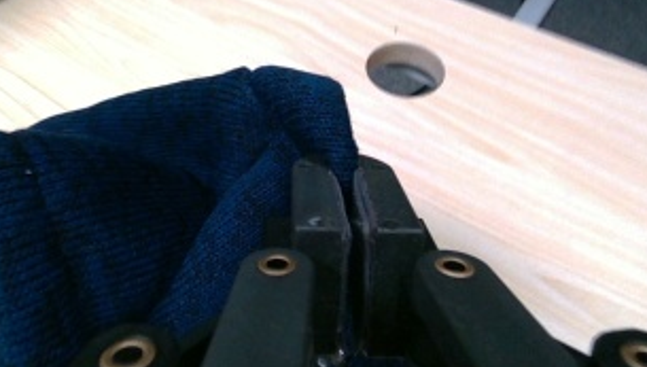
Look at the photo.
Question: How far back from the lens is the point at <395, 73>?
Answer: 31.4 cm.

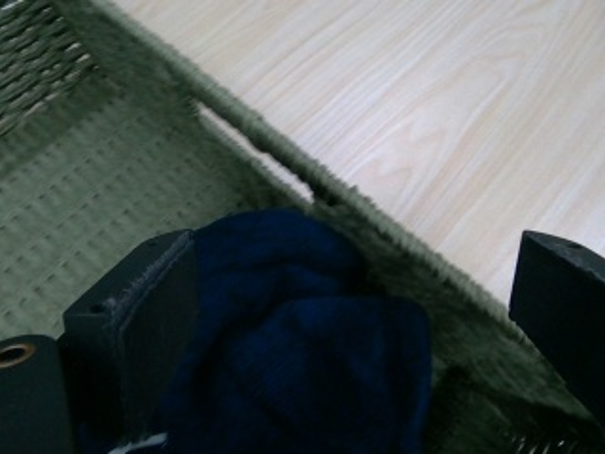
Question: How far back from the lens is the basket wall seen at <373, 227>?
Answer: 14.9 cm.

